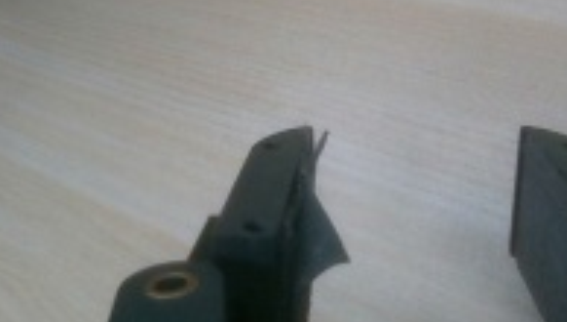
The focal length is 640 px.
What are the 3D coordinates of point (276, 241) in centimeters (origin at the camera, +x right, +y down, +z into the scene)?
(-0.1, 0.9, 7.1)

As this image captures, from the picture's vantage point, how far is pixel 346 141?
0.155m

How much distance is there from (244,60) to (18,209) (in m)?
0.079

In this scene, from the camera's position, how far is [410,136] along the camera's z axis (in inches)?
5.82

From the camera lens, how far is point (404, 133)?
149 mm

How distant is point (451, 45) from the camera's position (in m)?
0.153

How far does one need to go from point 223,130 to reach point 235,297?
104 mm

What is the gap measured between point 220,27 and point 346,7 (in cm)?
4.0

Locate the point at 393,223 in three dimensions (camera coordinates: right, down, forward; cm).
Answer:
(2.5, 1.4, 14.1)

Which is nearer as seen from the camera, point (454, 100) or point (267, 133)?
point (454, 100)

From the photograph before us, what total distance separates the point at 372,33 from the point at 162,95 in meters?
0.065

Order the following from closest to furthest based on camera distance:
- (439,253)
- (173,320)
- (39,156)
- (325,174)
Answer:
1. (173,320)
2. (439,253)
3. (325,174)
4. (39,156)

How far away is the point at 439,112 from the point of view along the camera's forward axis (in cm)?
14.7

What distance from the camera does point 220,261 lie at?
0.236 ft

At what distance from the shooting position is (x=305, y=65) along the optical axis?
17.0 centimetres

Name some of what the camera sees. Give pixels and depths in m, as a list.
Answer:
- bare wooden table [33,48]: 0.224 m

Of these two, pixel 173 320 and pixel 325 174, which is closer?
pixel 173 320

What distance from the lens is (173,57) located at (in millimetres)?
193
